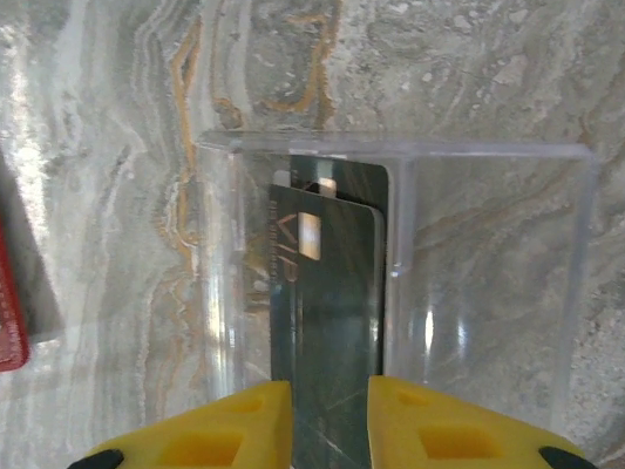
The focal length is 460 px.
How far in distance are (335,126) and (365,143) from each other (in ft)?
0.034

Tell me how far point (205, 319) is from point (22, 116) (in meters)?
0.082

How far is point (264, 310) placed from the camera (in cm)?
15.0

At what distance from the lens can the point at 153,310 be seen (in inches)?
5.88

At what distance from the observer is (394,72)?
134mm

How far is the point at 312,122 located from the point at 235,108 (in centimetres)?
2.3

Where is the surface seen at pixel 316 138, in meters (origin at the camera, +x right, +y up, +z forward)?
(0.001, 0.029, 0.138)

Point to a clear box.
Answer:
(498, 259)

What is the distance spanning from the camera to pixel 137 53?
0.432 ft

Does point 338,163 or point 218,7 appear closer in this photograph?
point 338,163

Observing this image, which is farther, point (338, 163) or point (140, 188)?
point (140, 188)

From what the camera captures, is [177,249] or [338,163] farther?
[177,249]

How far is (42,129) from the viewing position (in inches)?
5.35

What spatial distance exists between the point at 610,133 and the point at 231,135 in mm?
118

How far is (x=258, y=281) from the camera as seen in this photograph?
0.148 meters

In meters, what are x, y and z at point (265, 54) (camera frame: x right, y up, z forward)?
(-0.014, 0.053, 0.133)

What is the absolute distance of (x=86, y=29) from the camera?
0.427 ft

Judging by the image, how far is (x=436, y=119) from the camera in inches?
5.42
